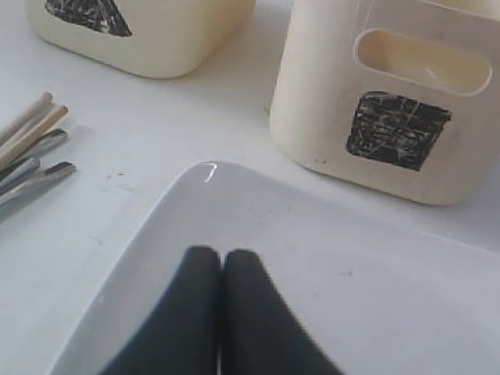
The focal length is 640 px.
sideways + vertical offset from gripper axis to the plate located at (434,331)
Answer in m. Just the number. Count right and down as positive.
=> [0.118, 0.158]
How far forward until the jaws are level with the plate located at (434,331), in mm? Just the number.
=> 191
